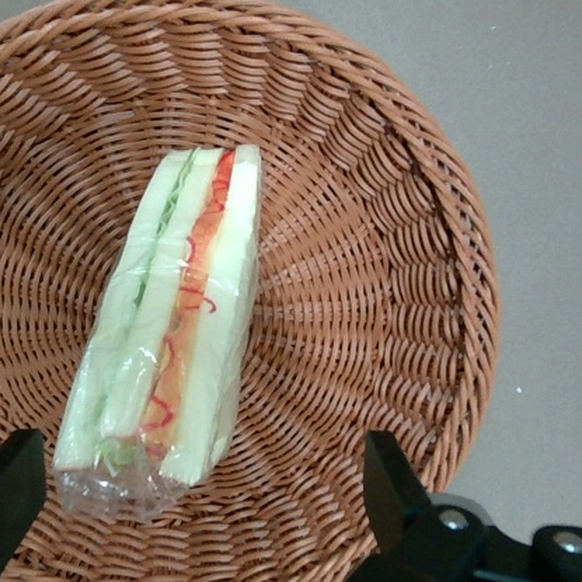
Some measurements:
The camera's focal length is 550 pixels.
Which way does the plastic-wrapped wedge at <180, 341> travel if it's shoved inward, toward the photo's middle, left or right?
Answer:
Right.
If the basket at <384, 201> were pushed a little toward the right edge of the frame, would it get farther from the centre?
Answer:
Yes.
